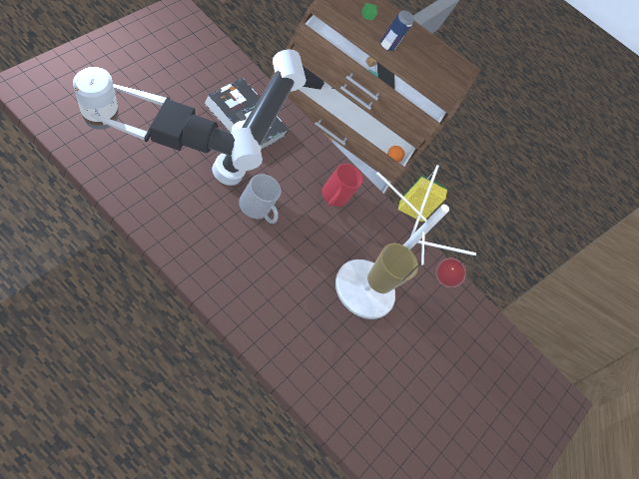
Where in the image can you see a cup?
(396, 264)

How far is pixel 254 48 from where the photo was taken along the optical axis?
141.84 inches

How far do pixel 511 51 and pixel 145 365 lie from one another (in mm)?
2660

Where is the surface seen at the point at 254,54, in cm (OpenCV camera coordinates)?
(-27.8, -78.8, 358.5)

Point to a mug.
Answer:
(341, 185)

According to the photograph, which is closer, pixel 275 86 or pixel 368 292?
pixel 275 86

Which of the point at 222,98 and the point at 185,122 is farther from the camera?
the point at 222,98

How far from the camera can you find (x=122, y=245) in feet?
9.409

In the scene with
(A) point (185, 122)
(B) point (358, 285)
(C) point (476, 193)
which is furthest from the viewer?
(C) point (476, 193)

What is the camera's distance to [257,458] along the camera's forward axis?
268.2 cm

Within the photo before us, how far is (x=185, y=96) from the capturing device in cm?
211.1

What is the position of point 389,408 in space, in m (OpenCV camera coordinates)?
(0.158, 0.380, 1.895)

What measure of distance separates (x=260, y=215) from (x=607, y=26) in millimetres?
3524

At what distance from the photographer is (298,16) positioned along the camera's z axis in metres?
3.820

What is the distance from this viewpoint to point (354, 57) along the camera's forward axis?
3.121 meters

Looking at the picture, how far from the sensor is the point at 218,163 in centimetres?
200.2

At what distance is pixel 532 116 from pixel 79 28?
85.84 inches

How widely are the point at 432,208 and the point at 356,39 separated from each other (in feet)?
3.900

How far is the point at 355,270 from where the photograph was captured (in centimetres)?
203.5
